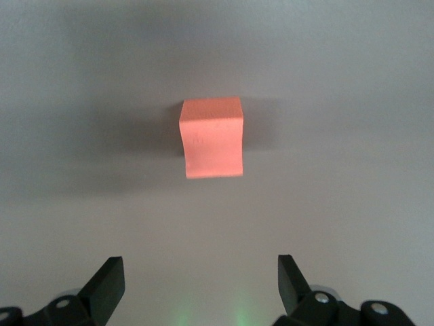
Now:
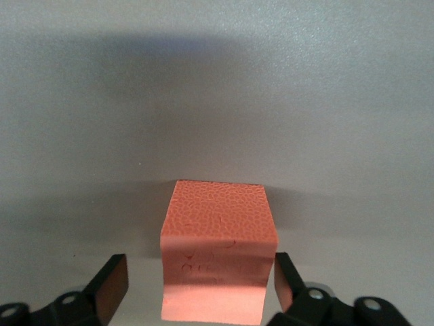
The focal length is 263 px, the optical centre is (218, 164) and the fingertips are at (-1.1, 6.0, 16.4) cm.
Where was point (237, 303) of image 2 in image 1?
[227, 161]
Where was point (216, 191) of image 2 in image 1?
[209, 102]
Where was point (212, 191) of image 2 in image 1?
[206, 102]
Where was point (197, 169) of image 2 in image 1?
[196, 91]
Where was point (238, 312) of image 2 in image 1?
[228, 166]
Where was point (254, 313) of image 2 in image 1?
[237, 165]
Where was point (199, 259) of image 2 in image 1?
[201, 135]
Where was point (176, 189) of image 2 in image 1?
[184, 104]
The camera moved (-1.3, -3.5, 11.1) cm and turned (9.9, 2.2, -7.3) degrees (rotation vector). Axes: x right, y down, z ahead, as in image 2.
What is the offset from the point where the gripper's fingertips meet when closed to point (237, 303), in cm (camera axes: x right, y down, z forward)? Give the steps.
Same point in image 1: (227, 161)
Lens distortion: small
With the camera's turn undone = (227, 161) rotated by (-9.9, -2.2, 7.3) degrees = (214, 207)
Shift in y = 207 - 303 = -96 px
Pixels from centre = 207 - 164 = 43 px
Depth = (focal length * move down - pixels from centre * move ahead) / shift = (263 * (-3.5) - 43 * 11.1) / (-96) = (-920.5 - 477.3) / (-96) = -1397.8 / (-96) = 14.6 cm
Right of the camera = (x - centre x) * depth / focal length = (237 - 218) * 14.6 / 263 = 1.1 cm
Down from the camera = (y - centre y) * depth / focal length = (303 - 164) * 14.6 / 263 = 7.7 cm
From the fingertips = (right, down, depth) - fingertips = (1.1, 7.7, 14.6) - (-1.1, 6.0, 16.4) = (2.2, 1.7, -1.8) cm
Between the fingers? maybe
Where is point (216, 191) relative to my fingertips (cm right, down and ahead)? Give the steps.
Same point in image 1: (209, 102)
Lens distortion: small
With the camera's turn undone = (209, 102) rotated by (-9.9, -2.2, 7.3) degrees = (204, 147)
Shift in y = 147 - 191 = -44 px
Pixels from centre = 147 - 164 = -17 px
Depth = (focal length * move down - pixels from centre * move ahead) / shift = (263 * (-3.5) - (-17) * 11.1) / (-44) = (-920.5 - (-188.7)) / (-44) = -731.8 / (-44) = 16.6 cm
Right of the camera = (x - centre x) * depth / focal length = (216 - 218) * 16.6 / 263 = -0.1 cm
Down from the camera = (y - centre y) * depth / focal length = (191 - 164) * 16.6 / 263 = 1.7 cm
From the fingertips = (right, down, depth) - fingertips = (-0.1, 1.7, 16.6) - (-1.1, 6.0, 16.4) = (1.0, -4.3, 0.2) cm
Between the fingers? no
